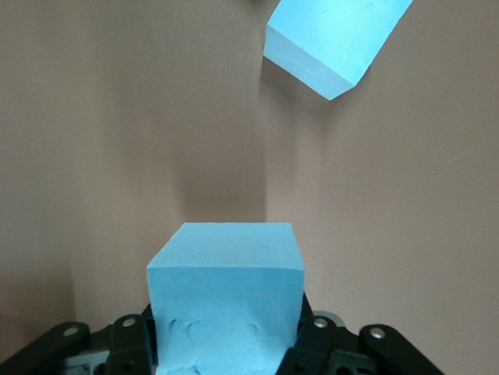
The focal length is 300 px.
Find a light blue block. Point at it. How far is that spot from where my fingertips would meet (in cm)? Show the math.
Where the fingertips would meet: at (233, 305), depth ≈ 16.4 cm
Light blue block: at (226, 280), depth ≈ 11.4 cm
Ahead = object depth − fingertip depth = 11.4 − 16.4 = -5.0 cm
Right of the fingertips ≈ 0.1 cm
Down from the fingertips ≈ -2.8 cm
Straight-line distance = √(ahead² + right² + down²) = √((-5.0)² + 0.1² + (-2.8)²) = 5.7 cm
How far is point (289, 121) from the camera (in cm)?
23.1
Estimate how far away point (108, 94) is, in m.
0.227
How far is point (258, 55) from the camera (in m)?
0.223
